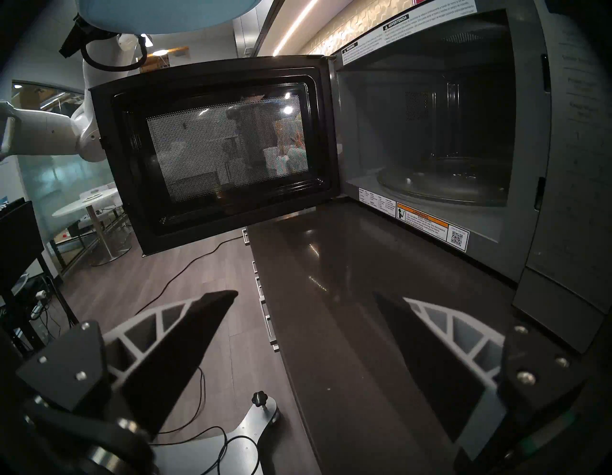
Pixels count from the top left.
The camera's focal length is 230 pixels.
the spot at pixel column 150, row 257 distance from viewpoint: 2.390 m
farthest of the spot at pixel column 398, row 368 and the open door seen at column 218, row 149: the open door seen at column 218, row 149
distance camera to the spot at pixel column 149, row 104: 0.331 m
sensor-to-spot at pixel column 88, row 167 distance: 3.167 m
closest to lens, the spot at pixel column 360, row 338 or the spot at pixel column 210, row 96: the spot at pixel column 360, row 338
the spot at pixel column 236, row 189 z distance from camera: 0.442 m
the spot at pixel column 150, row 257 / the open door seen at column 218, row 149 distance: 2.532 m
